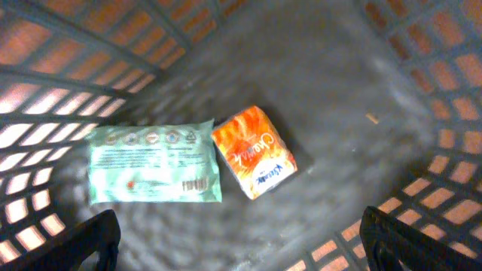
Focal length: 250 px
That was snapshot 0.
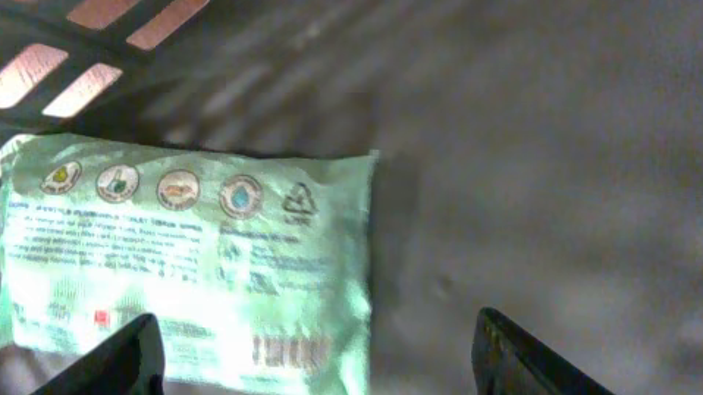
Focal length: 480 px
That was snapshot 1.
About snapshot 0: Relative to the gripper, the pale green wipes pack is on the left.
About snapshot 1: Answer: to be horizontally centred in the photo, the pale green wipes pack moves right.
